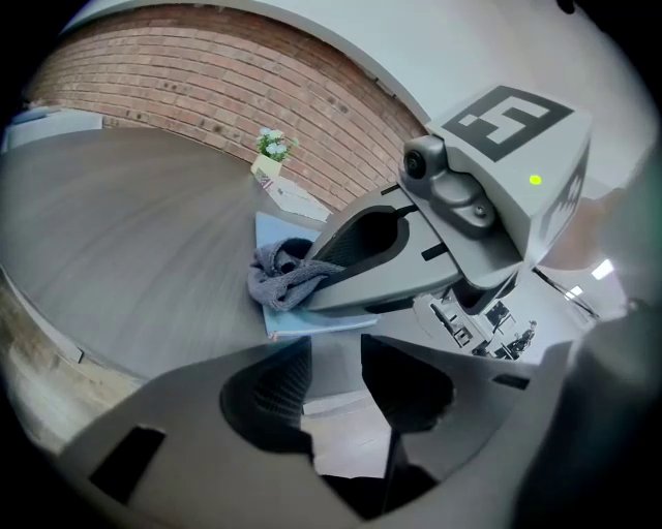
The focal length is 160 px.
Estimate depth: the grey cloth at (281,279). Answer in centimetres. Tell me briefly.
The depth of the grey cloth at (281,279) is 11.1cm.
Let me check the distance from pixel (364,187) to the grey cloth at (281,279). Answer in centimetres. Tell me briefly.
A string stretched from pixel (364,187) to the grey cloth at (281,279) would measure 83.5cm.
Can you measure pixel (328,323) to pixel (304,308) in centimetres? Tell me briefly.
Taking depth into account, pixel (328,323) and pixel (304,308) are 3.6cm apart.
